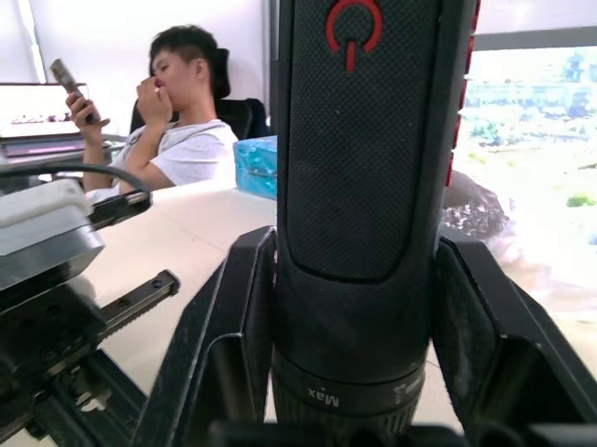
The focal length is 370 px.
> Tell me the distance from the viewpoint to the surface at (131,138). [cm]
Approximately 97.7 centimeters.
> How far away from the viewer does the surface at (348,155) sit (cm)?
Approximately 6.6 centimeters.
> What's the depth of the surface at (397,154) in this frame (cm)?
Approximately 6.5 centimeters.
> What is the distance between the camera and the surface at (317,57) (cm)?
Approximately 6.4 centimeters.
